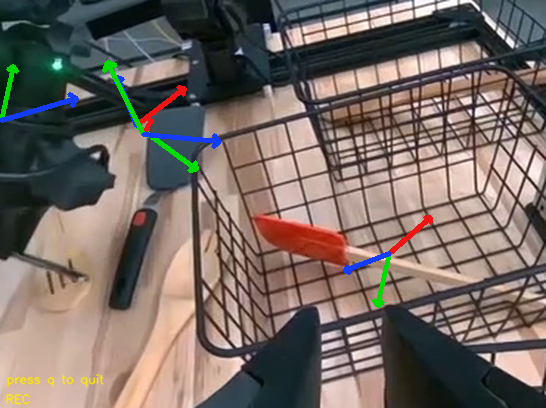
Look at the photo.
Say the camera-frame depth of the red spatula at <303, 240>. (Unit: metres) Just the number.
0.415
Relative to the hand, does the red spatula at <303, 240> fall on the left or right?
left
